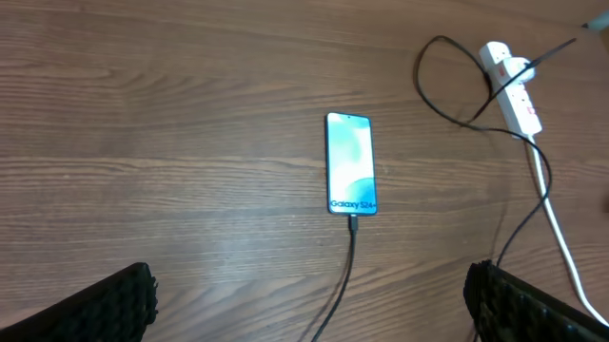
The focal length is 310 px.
- The socket: which way does the phone have to move to get there, right or left?
- Right.
- In the image, going from the phone to the socket, is the direction up or down?
- Up.
